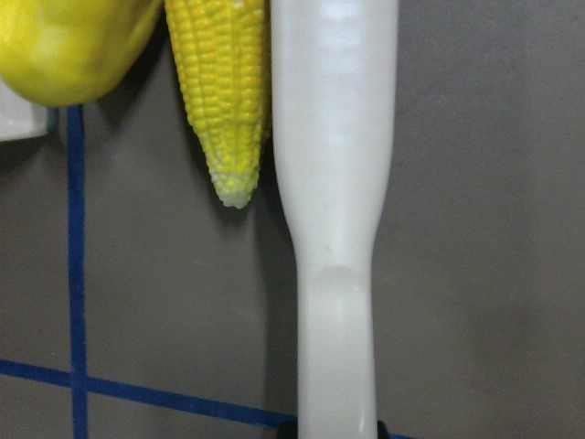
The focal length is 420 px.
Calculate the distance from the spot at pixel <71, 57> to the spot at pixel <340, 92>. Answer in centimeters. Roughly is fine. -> Straight line: 10 cm.
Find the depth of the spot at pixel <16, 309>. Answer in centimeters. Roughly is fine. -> 24 cm.
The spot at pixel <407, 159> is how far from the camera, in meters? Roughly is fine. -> Roughly 0.19 m.
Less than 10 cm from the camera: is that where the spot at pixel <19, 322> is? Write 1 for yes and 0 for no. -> 0
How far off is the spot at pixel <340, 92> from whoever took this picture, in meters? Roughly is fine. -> Somewhere near 0.13 m.
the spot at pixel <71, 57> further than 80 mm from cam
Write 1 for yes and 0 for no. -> 1
